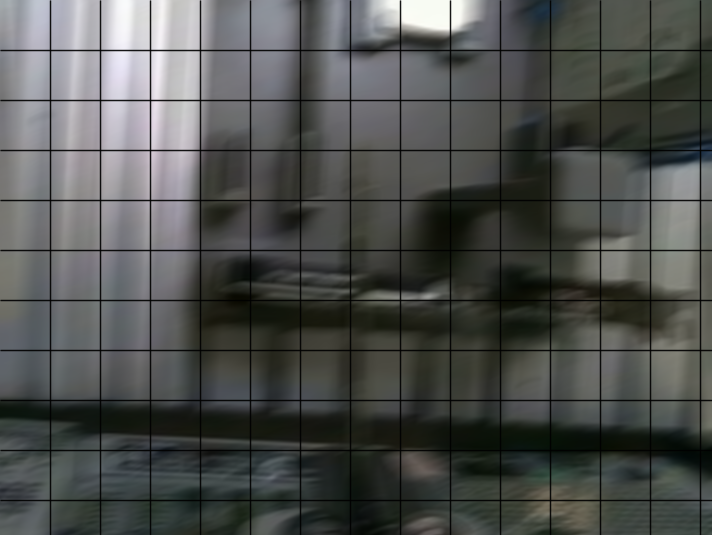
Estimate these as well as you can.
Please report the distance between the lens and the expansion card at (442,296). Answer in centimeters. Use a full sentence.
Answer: The expansion card at (442,296) lies at roughly 31.0 centimetres from the camera.
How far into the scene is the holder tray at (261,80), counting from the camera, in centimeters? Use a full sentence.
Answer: The camera sees the holder tray at (261,80) at a depth of 35.9 centimetres.
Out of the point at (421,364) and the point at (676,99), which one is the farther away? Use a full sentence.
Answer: Of the point at (421,364) and the point at (676,99), the more distant from the viewpoint is the point at (421,364).
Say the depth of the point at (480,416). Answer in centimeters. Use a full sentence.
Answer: Seen from the camera, the point at (480,416) lies at a depth of 40.2 centimetres.
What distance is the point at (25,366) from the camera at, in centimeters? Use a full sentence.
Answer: The depth of the point at (25,366) is 34.4 centimetres.
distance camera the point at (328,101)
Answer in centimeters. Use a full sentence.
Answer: The depth of the point at (328,101) is 36.7 centimetres.
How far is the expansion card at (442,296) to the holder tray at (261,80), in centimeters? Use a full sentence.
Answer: The real-world distance between the expansion card at (442,296) and the holder tray at (261,80) is approximately 13.9 centimetres.
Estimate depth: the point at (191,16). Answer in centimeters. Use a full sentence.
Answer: In this image, the depth of the point at (191,16) is roughly 35.6 centimetres.
